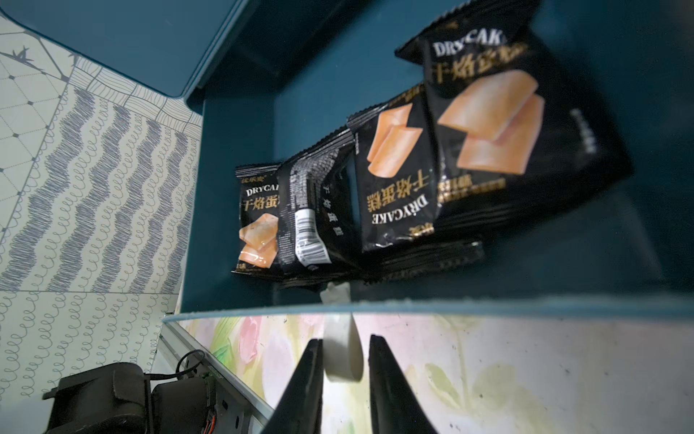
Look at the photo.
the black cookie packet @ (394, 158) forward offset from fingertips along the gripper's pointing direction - 41 mm
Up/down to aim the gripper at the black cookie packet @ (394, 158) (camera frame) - up
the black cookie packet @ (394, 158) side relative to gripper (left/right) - right
